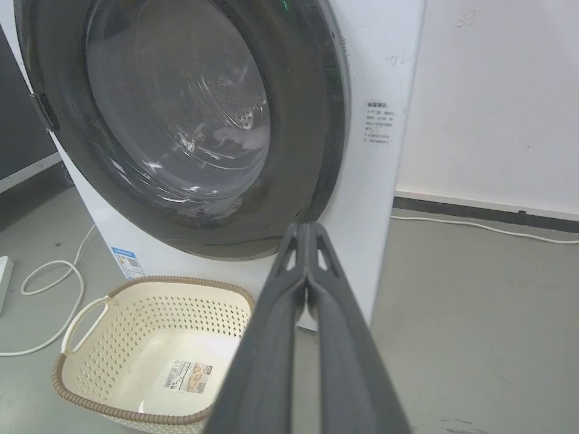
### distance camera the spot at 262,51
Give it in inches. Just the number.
11.6

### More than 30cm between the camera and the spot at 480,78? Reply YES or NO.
YES

